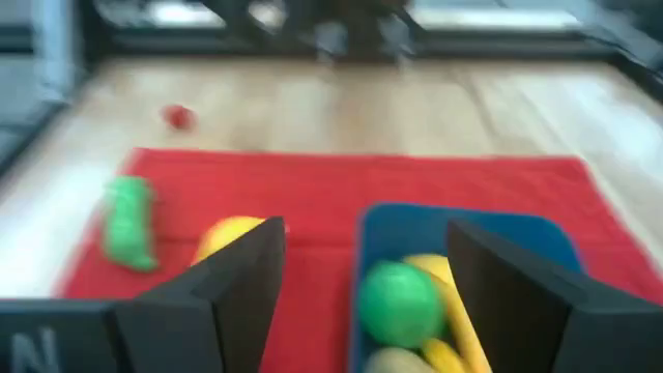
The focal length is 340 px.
which is nearer, the yellow banana located at x=431, y=263 or the green ball located at x=401, y=306
Use a full sentence. -> Checking the yellow banana located at x=431, y=263 against the green ball located at x=401, y=306, the one with less depth is the green ball.
Quick one: is the green ball located at x=401, y=306 under 10 cm wide? -> yes
